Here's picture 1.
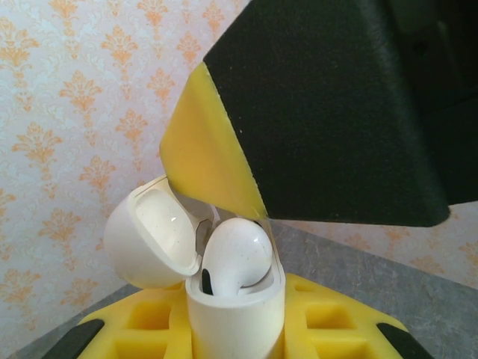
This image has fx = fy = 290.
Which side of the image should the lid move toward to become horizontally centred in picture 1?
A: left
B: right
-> B
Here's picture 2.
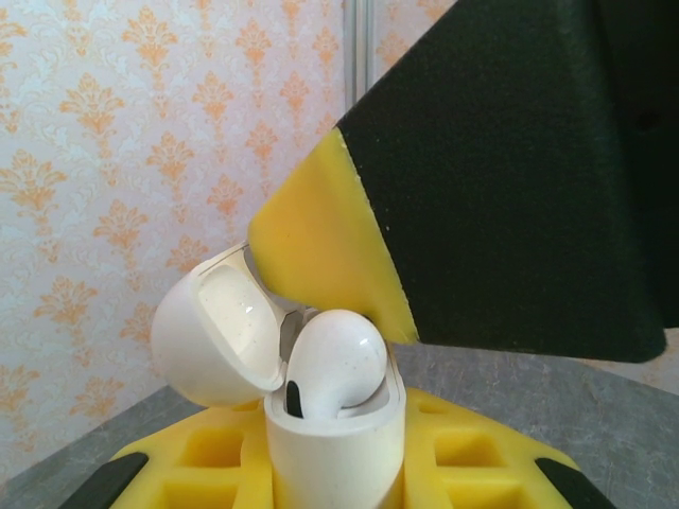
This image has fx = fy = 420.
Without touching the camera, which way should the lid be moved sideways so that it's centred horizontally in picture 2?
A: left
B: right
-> B
